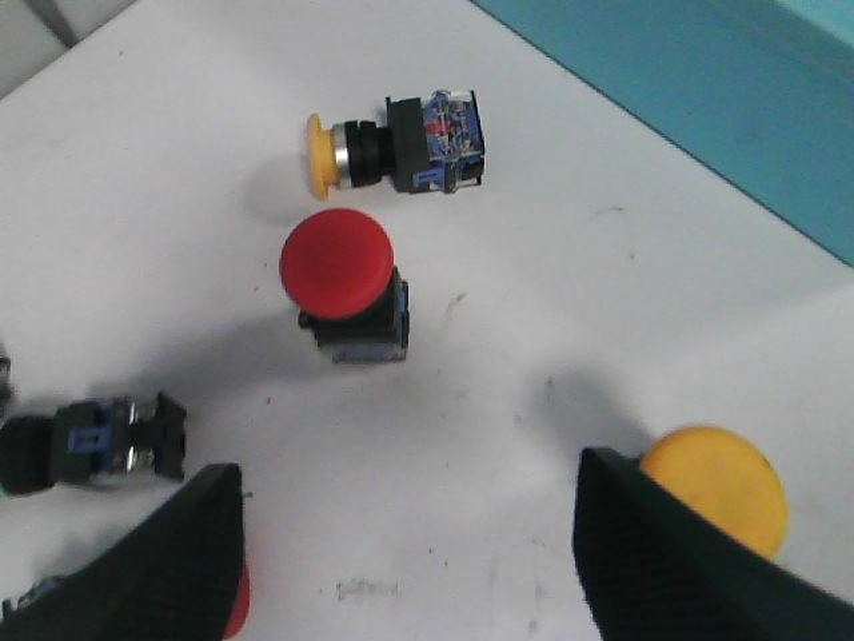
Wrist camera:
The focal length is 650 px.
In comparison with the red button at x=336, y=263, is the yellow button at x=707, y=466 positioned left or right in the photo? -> right
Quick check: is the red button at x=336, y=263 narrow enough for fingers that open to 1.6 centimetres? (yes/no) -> No
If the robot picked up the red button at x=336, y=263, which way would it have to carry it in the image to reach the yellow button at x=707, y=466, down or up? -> down
